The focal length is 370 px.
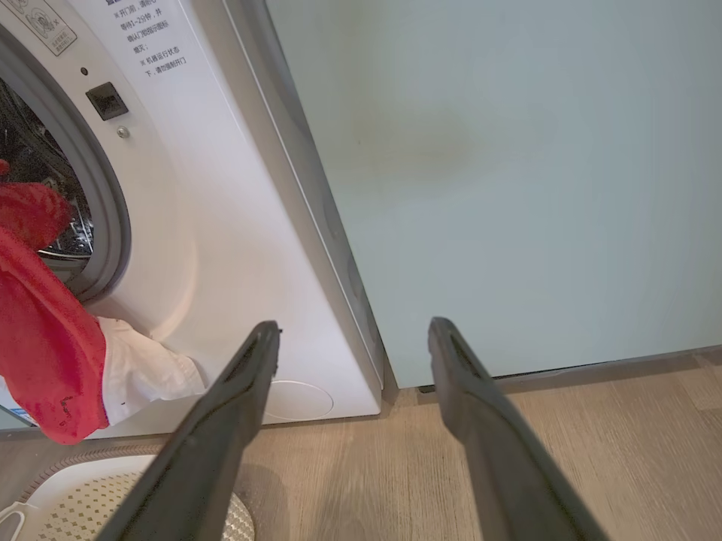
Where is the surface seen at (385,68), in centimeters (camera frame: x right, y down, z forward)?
(1.6, -12.7, 22.9)

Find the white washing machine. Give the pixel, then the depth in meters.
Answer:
(200,225), 0.303 meters

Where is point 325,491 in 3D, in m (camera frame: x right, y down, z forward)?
(-0.048, 0.301, 0.489)

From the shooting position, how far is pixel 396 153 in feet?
0.874

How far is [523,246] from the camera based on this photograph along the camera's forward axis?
32.3 cm

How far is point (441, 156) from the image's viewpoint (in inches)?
10.52

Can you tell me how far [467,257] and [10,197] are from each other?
430mm

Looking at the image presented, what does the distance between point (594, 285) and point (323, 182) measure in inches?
10.90

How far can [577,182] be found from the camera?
282 millimetres

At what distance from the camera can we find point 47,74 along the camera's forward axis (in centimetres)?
24.4

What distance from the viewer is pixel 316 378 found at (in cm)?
45.8

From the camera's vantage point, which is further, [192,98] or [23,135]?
[23,135]

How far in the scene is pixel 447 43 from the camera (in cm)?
22.0

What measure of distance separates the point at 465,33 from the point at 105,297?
0.431 metres

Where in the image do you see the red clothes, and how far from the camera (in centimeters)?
[5, 300], 31.2 centimeters

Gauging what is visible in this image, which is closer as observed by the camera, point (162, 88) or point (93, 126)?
point (162, 88)

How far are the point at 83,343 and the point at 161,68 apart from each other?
294mm

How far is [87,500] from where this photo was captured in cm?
46.8

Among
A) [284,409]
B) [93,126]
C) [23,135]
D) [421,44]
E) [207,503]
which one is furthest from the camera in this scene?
[23,135]
